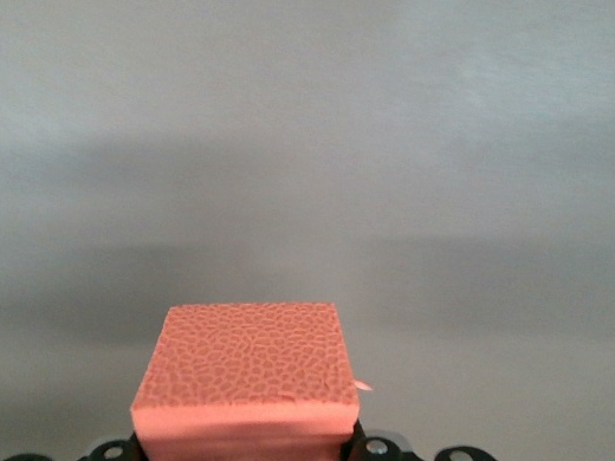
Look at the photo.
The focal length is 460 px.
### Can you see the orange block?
yes

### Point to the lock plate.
I can't spot any lock plate.

